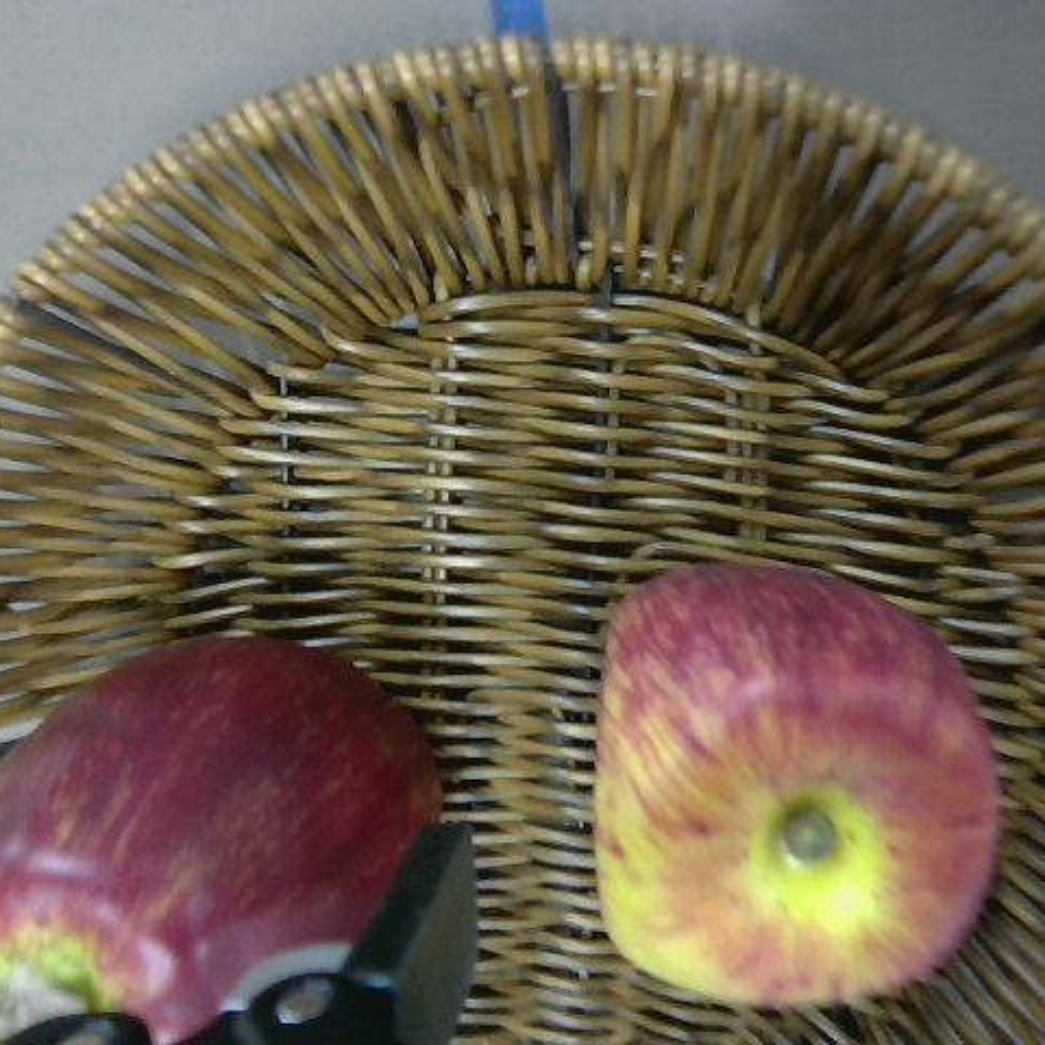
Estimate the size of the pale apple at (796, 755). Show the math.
Actual span ~ 6.6 cm
Endpoints: (796, 569), (796, 1004)
Span in the image = 1004 - 569 = 435 px
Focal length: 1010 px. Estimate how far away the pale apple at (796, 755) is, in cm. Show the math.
Depth = focal length * actual span / span in the image = 1010 * 6.6 / 435 = 15.3 cm
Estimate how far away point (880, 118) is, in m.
0.150
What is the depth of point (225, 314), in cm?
18.3
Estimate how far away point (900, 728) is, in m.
0.141
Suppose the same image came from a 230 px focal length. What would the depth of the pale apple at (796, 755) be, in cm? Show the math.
Depth = focal length * actual span / span in the image = 230 * 6.6 / 435 = 3.5 cm
